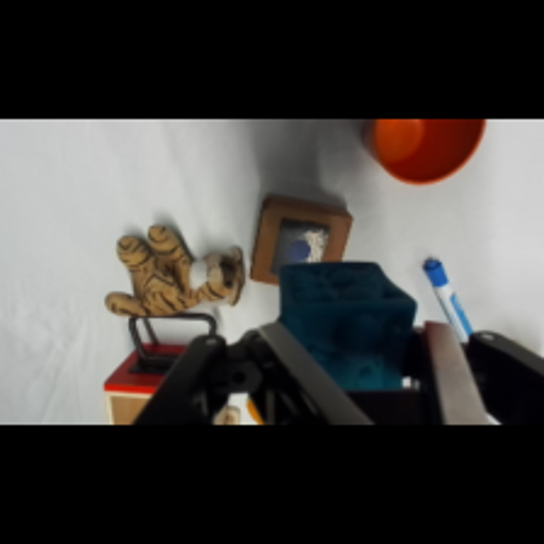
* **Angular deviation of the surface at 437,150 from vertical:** 12 deg
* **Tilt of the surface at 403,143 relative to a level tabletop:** 6 deg
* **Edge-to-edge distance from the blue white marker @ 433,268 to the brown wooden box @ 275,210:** 10 centimeters
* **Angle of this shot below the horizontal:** 69 deg
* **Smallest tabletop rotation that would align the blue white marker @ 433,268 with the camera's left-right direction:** 57 deg
